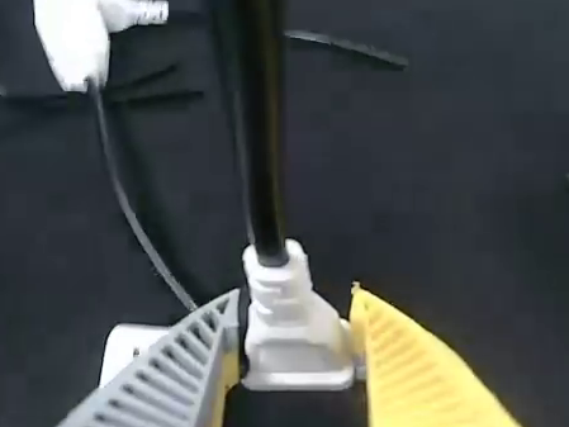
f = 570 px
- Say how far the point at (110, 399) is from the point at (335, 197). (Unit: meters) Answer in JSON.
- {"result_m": 0.171}
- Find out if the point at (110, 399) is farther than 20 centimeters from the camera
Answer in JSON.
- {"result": false}
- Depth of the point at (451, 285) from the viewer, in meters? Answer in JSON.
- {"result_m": 0.236}
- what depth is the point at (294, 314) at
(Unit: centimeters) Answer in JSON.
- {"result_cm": 11.5}
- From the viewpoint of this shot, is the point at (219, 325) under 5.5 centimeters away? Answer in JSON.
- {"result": false}
